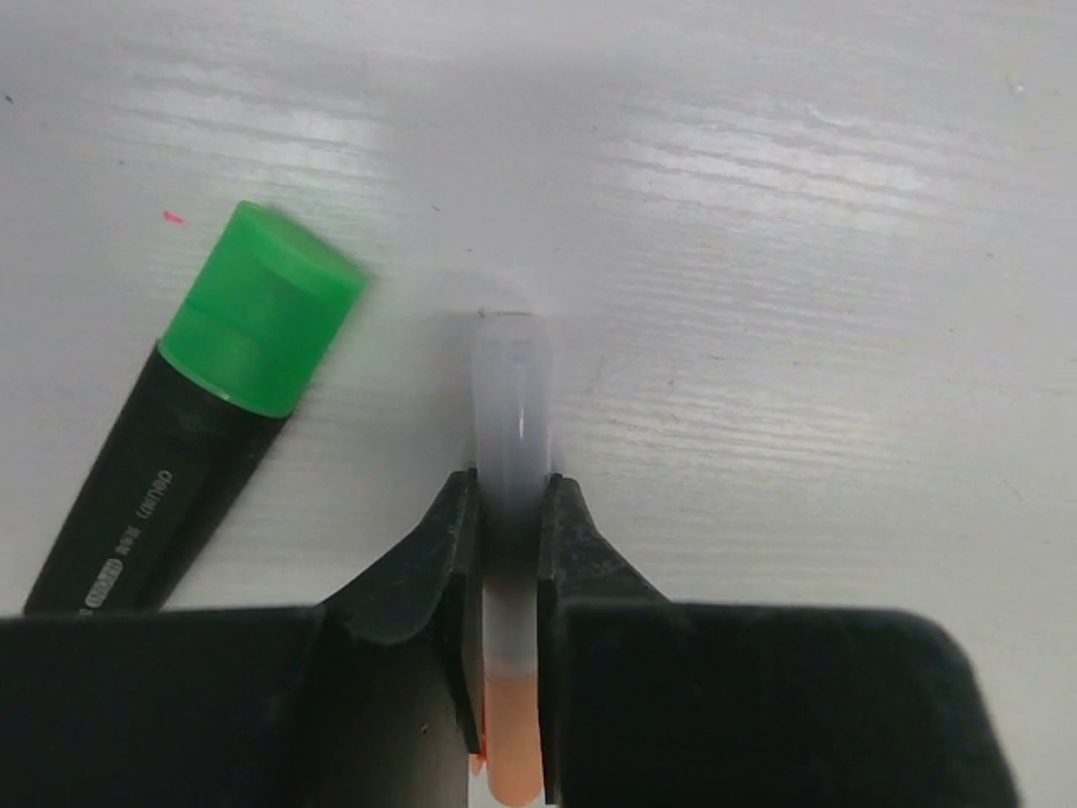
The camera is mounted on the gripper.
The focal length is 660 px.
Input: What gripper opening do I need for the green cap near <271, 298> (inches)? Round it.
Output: 1 inch
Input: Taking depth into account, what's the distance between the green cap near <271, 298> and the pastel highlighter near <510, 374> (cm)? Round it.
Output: 5 centimeters
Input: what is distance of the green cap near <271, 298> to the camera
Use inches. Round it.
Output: 5 inches
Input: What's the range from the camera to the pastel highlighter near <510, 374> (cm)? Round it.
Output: 14 centimeters
